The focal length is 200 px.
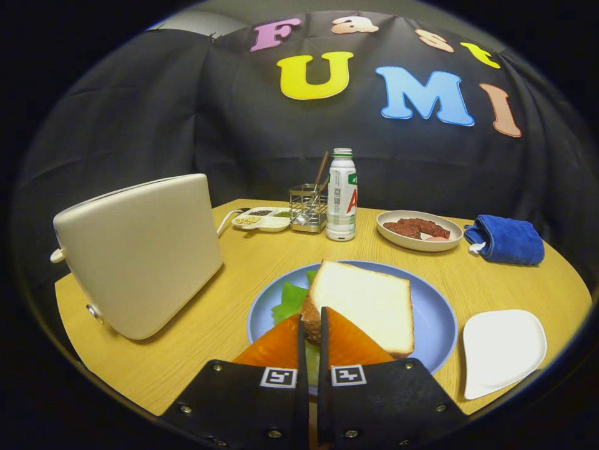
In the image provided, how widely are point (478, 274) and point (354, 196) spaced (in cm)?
29.4

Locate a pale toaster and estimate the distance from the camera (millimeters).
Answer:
[144, 253], 151 millimeters

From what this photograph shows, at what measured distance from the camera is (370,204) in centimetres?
67.5

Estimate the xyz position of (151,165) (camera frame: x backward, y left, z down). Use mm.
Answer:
(-637, 632, -288)

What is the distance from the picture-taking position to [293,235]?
1.439ft

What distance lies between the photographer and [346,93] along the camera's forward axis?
566 mm

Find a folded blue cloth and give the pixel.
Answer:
[505,239]

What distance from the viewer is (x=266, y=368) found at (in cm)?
6.4

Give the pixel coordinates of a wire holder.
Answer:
(309,209)

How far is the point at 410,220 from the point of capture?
18.29 inches

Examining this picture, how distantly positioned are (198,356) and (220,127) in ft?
3.098

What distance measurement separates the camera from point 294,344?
0.306 feet

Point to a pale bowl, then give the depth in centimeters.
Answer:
(419, 232), 38.3 centimeters

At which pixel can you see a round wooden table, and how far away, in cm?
(230, 312), 20.8 cm

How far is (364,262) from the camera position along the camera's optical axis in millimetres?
253

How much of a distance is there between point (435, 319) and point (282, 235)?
35.0 centimetres

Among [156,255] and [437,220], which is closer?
[156,255]

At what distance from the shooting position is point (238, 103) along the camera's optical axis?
69.7cm

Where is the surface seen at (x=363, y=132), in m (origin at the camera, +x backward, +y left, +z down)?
(-0.600, -0.215, -0.367)

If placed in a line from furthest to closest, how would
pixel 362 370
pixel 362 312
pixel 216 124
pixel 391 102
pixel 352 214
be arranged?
pixel 216 124
pixel 391 102
pixel 352 214
pixel 362 312
pixel 362 370

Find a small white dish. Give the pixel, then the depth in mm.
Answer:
(263, 219), 483 mm

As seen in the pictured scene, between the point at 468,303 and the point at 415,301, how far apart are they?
0.091m
